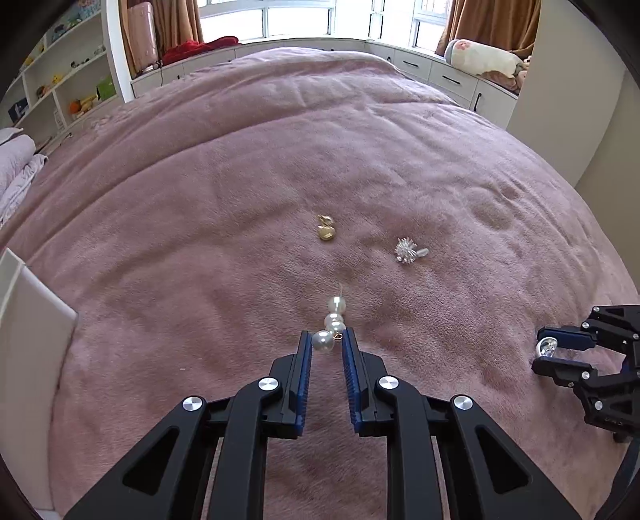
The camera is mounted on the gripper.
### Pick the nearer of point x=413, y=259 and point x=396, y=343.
point x=396, y=343

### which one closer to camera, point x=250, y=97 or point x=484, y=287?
point x=484, y=287

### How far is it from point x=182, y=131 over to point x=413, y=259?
14.9 inches

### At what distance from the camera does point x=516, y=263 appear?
7.1 inches

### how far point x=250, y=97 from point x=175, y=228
12.1 inches

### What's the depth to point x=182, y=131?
11.5 inches

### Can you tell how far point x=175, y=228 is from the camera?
7.7 inches

